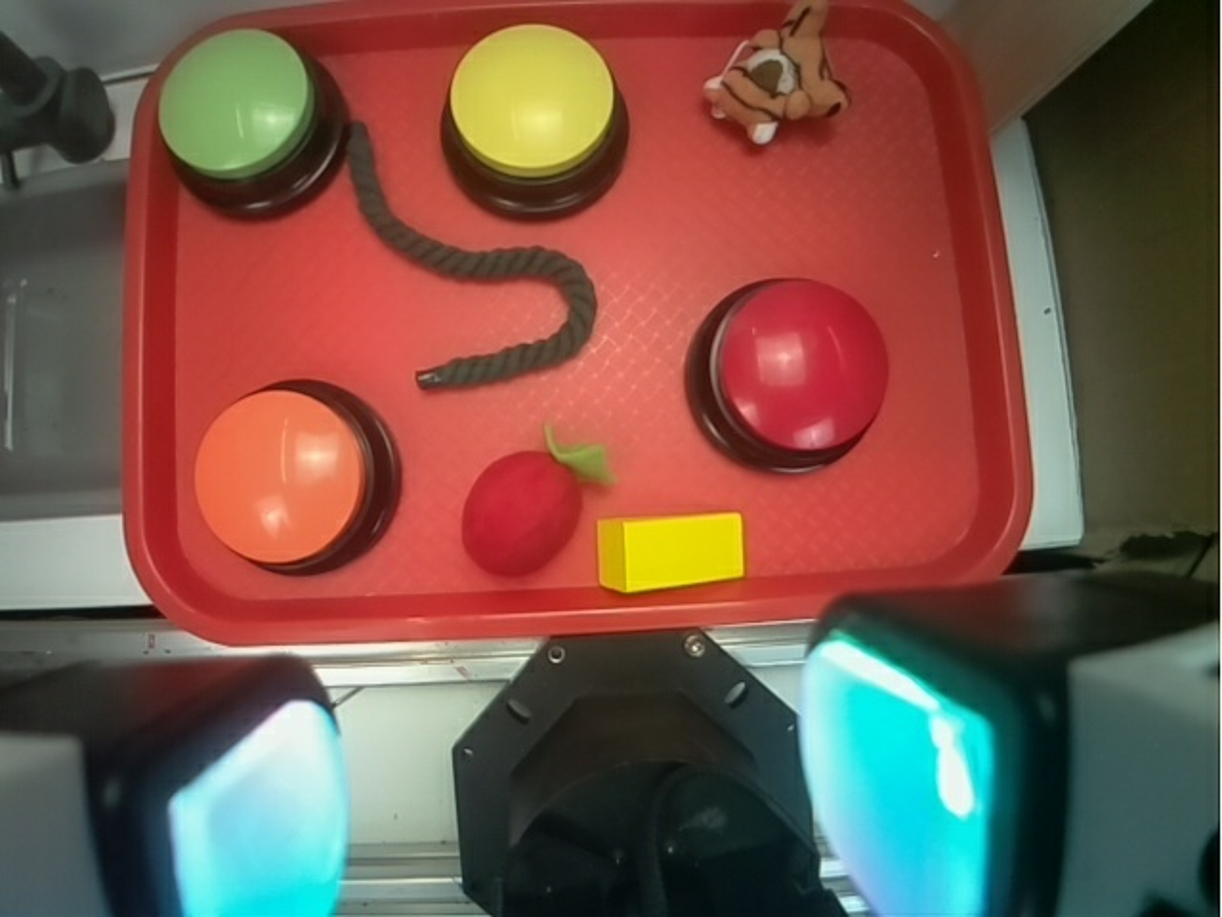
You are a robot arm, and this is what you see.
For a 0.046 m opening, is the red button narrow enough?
No.
